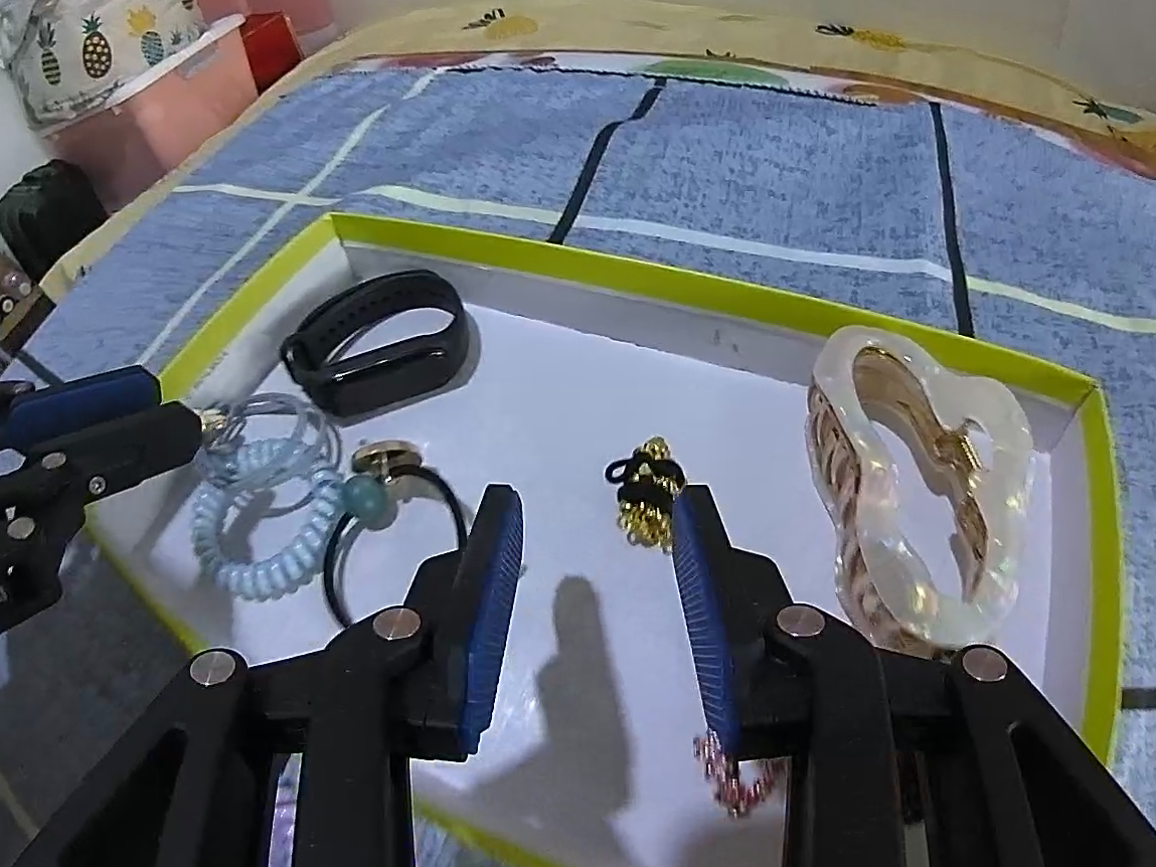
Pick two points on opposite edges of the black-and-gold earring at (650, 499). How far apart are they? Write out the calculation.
Physical size: about 2.9 cm
Edges: (637, 448), (665, 552)
Apparent size = sqrt((665 - 637)^2 + (552 - 448)^2) = 108 px
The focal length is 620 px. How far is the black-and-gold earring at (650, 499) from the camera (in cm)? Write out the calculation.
Distance from the camera = focal length * physical size / apparent size = 620 * 2.9 / 108 = 16.6 cm
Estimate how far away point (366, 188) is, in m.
0.293
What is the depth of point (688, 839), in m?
0.103
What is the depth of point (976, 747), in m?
0.050
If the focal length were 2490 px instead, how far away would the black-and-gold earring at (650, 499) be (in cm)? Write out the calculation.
Distance from the camera = focal length * physical size / apparent size = 2490 * 2.9 / 108 = 66.9 cm
